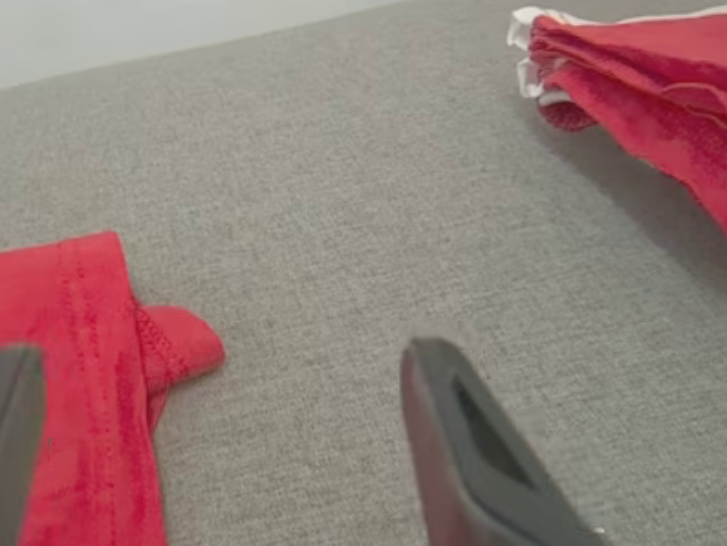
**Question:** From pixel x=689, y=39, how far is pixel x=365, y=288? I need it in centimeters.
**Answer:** 12.5

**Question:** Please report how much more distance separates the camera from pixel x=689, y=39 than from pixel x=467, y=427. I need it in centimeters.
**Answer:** 19.3

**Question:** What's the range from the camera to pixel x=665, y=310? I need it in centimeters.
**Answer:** 25.3

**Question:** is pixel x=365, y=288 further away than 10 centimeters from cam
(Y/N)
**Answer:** Y.

